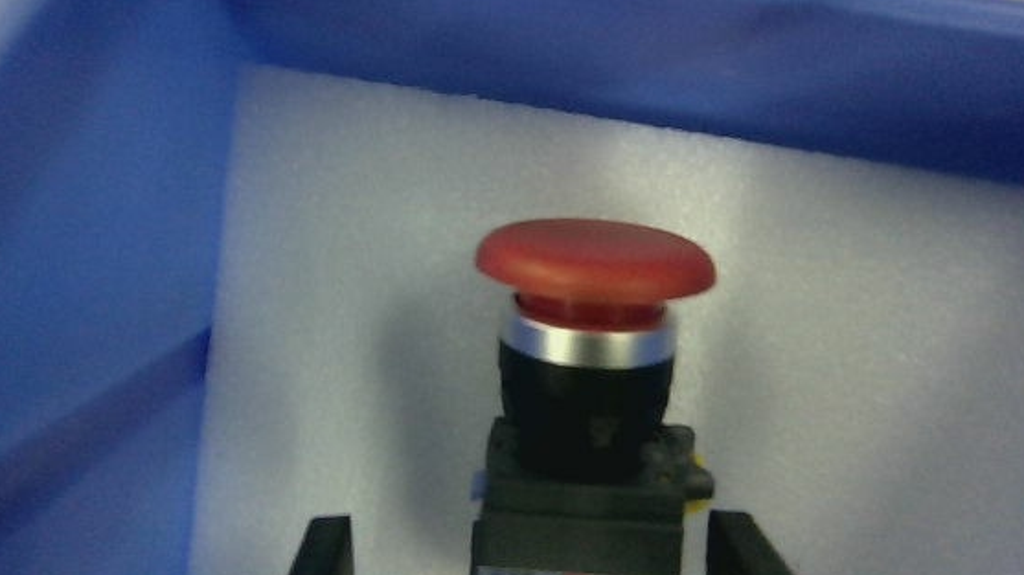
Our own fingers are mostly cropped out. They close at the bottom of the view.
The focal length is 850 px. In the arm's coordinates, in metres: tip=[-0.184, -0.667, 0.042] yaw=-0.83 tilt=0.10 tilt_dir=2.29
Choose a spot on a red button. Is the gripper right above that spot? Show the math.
Red button: at (581, 274)
Where the gripper would land: (530, 561)
Offset right in the image ≈ 0.009 m
Offset up in the image ≈ 0.058 m
Image right, in the arm's axes = (cos(yaw), sin(yaw)) = (cos(-0.83), sin(-0.83)) = (0.675, -0.738)
Image up, in the arm's axes = (-sin(yaw), cos(yaw)) = (0.738, 0.675)
Move = offset right × image right + offset up × image up = 0.009 × (0.675, -0.738) + 0.058 × (0.738, 0.675) = (0.049, 0.033) m
Goal = tip + move = (-0.184, -0.667) + (0.049, 0.033) = (-0.135, -0.634) m
Length of the move = √(0.049² + 0.033²) = 0.059 m
Lined up (within 0.02 m)? 0.059 ≥ 0.02, so no
